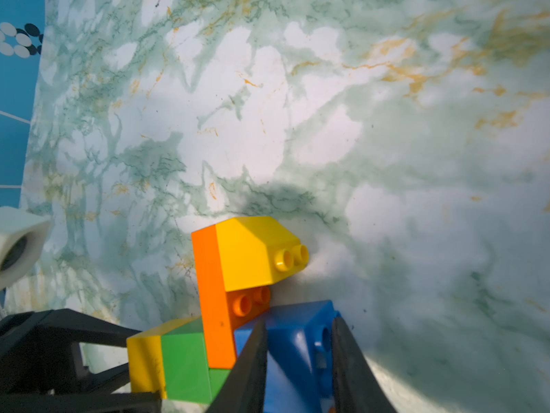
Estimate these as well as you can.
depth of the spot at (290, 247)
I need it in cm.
11.1 centimetres
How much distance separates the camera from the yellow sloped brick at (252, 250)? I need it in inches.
4.0 inches
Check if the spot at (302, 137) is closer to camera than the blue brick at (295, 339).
no
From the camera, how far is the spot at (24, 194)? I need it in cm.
38.5 centimetres
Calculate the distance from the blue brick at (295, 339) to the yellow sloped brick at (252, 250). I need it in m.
0.036 metres
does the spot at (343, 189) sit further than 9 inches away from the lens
no
